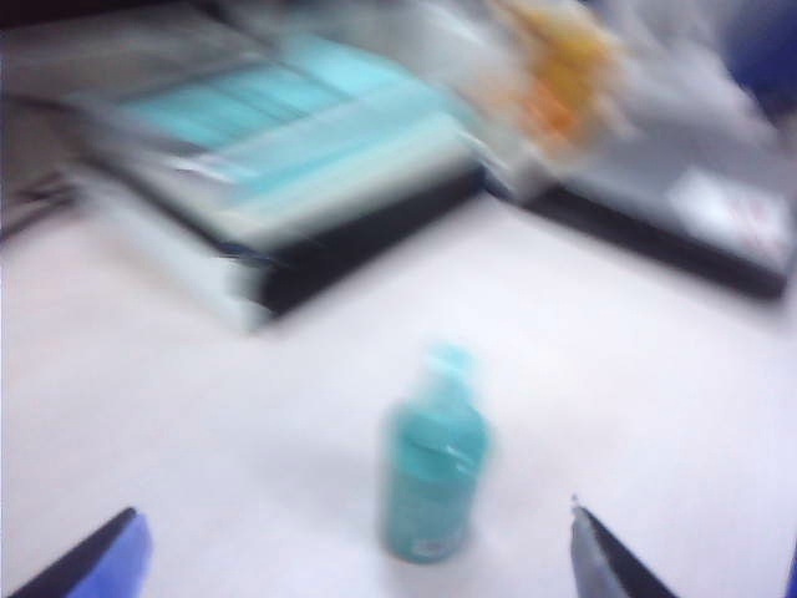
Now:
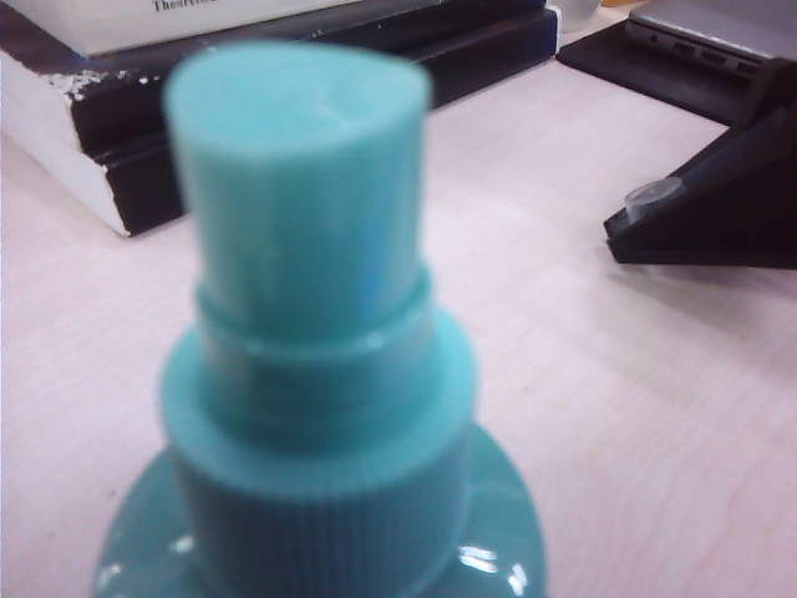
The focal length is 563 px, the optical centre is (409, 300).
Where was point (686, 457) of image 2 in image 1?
[548, 441]
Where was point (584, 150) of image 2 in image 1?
[519, 275]
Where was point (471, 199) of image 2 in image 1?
[453, 311]
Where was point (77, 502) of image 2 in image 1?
[291, 460]
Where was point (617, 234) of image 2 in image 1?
moved
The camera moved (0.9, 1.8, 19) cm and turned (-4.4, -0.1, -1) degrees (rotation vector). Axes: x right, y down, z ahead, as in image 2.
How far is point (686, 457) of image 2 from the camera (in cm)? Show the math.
In image 1: (548, 441)
Lens distortion: small
Corrected for the turn = (548, 441) rotated by (4.4, 0.1, 1) degrees = (545, 398)
Parallax in x = 545 - 686 = -141 px
Pixels from centre = 545 - 409 = 136 px
Depth = (focal length * move right - pixels from centre * move ahead) / parallax = (563 * 0.9 - 136 * 19) / (-141) = (506.7 - 2584) / (-141) = -2077.3 / (-141) = 14.7 cm
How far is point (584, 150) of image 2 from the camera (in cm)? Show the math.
In image 1: (519, 275)
Lens distortion: small
Corrected for the turn = (519, 275) rotated by (4.4, 0.1, 1) degrees = (522, 233)
Parallax in y = 233 - 150 = 83 px
Pixels from centre = 233 - 300 = -67 px
Depth = (focal length * move down - pixels from centre * move ahead) / parallax = (563 * 1.8 - (-67) * 19) / 83 = (1013.4 - (-1273)) / 83 = 2286.4 / 83 = 27.5 cm
